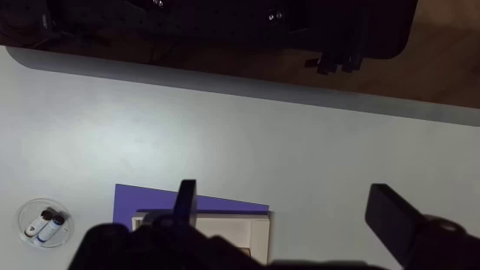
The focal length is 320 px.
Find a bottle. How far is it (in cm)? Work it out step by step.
Location: (44, 217)
Endpoints: (26, 236), (50, 211)
Apparent span = √((50 - 26)² + (236 - 211)²) = 35 px
Real span ≈ 6.9 cm
Distance = focal length × real span / apparent span = 320 × 6.9 / 35 = 63.1 cm
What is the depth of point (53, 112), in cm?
61.8
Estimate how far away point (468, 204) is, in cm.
69.5
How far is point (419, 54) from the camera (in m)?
1.51
